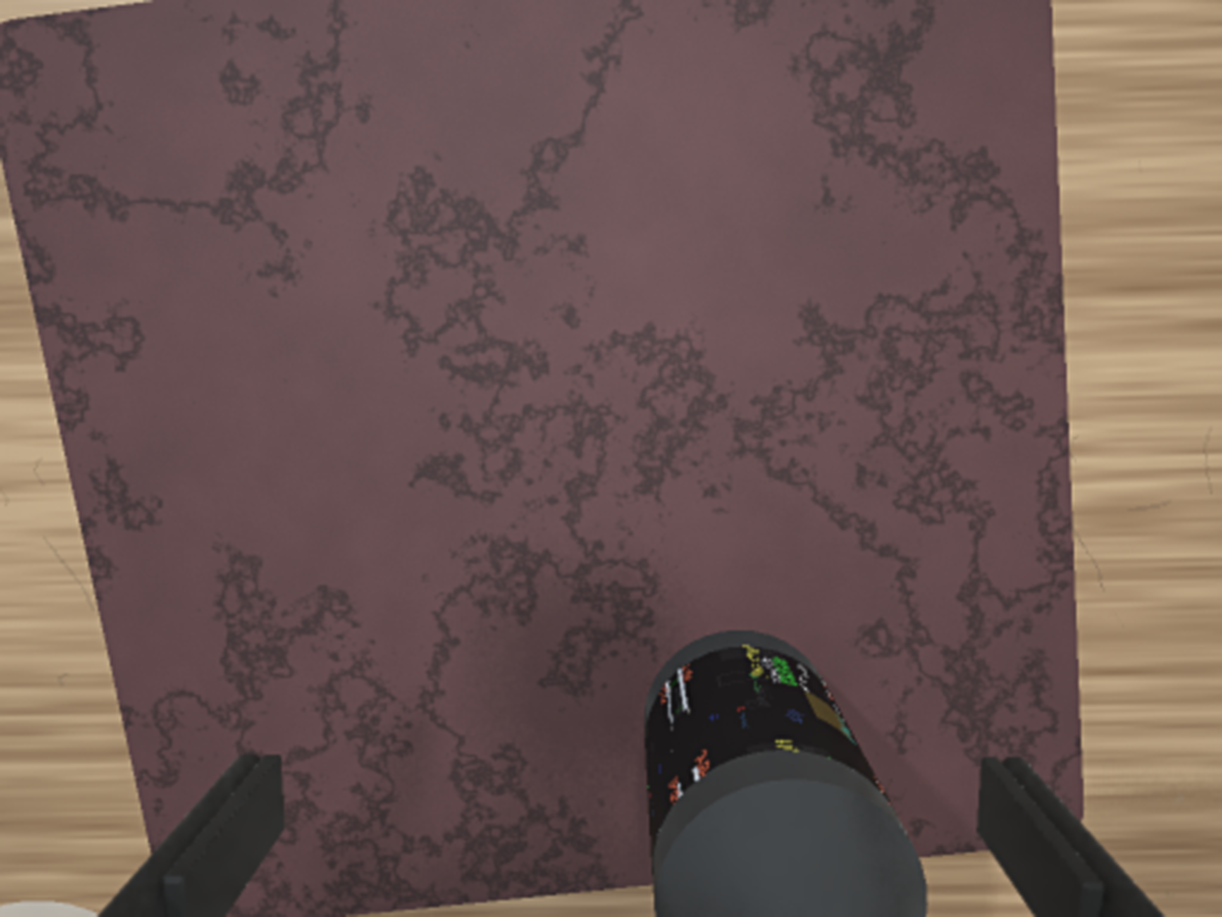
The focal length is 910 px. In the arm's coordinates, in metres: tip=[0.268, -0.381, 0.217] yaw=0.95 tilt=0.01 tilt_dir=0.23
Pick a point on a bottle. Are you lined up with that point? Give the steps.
Bottle: pixel (767, 794)
Spot straight below the gripper: (624, 522)
Offset right in the picture ≈ 0.031 m
Offset up in the picture ≈ -0.038 m
Picture right, in the arm's axes = (cos(yaw), sin(yaw)) = (cos(0.95), sin(0.95)) = (0.582, 0.813)
Picture up, in the arm's axes = (-sin(yaw), cos(yaw)) = (-0.813, 0.582)
Move = offset right × picture right + offset up × picture up = 0.031 × (0.582, 0.813) + (-0.038) × (-0.813, 0.582) = (0.049, 0.003) m
Goal = tip + move = (0.268, -0.381) + (0.049, 0.003) = (0.317, -0.378) m
Distance to move = √(0.049² + 0.003²) = 0.049 m
Lined up (within 0.02 m)? 0.049 ≥ 0.02, so no
